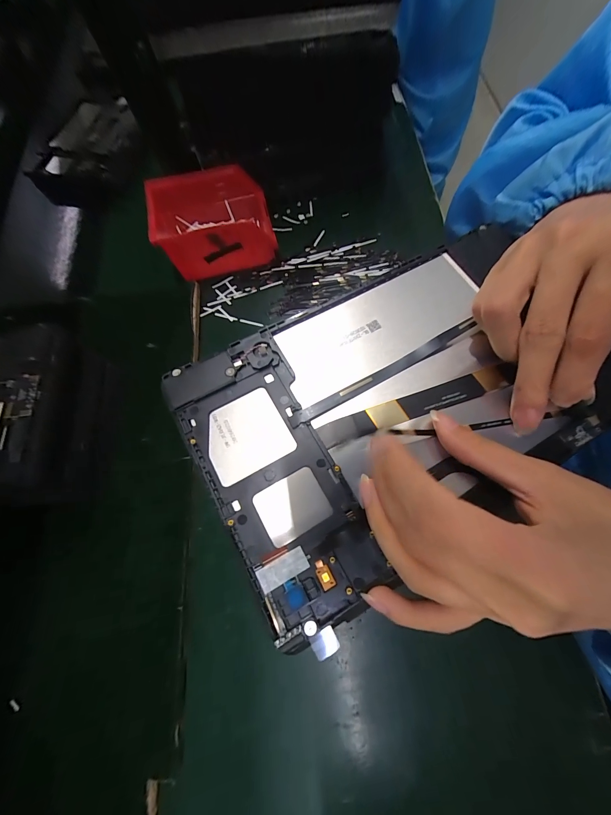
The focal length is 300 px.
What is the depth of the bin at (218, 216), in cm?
39.4
